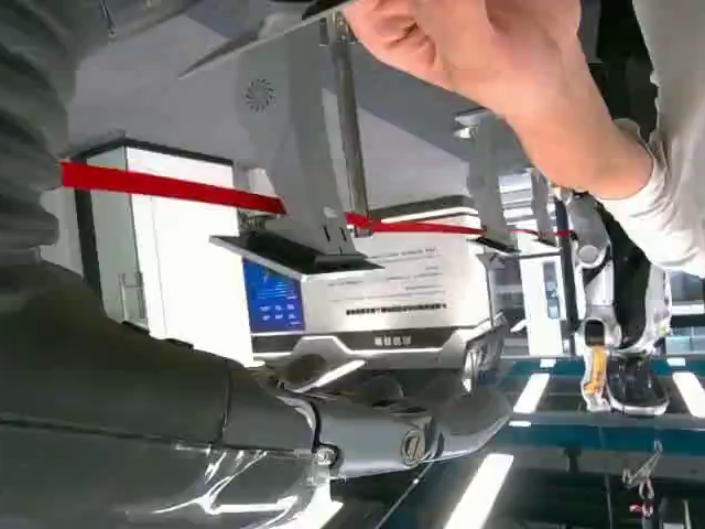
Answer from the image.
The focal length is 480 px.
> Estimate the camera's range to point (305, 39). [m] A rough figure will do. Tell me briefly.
The camera is 1.4m from point (305, 39).
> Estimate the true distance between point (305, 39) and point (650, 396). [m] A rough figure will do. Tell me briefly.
roughly 1.7m
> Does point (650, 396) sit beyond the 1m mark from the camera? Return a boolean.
True
